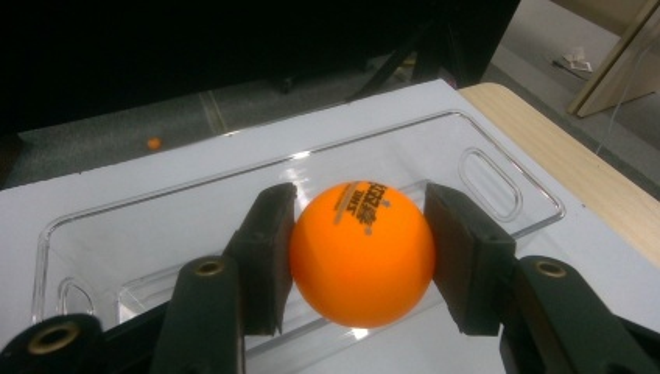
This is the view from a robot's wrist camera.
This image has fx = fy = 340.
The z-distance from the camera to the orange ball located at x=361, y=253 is 69 mm.
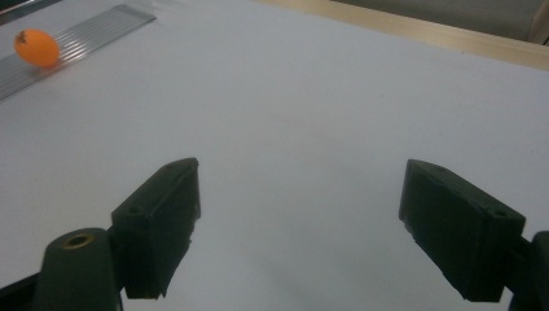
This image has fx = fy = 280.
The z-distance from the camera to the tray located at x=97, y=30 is 391 mm.
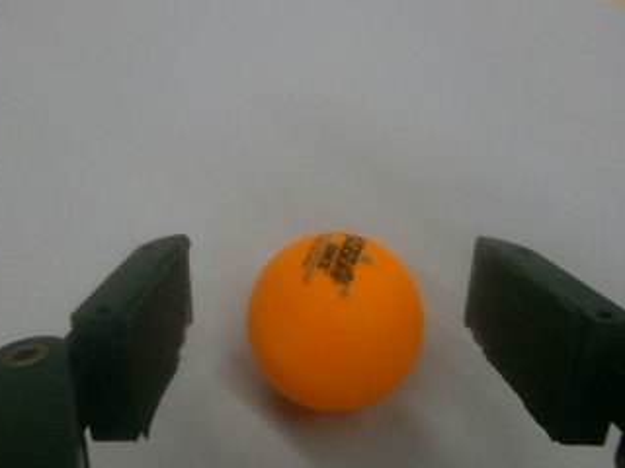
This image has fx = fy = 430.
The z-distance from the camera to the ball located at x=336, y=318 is 84 mm.
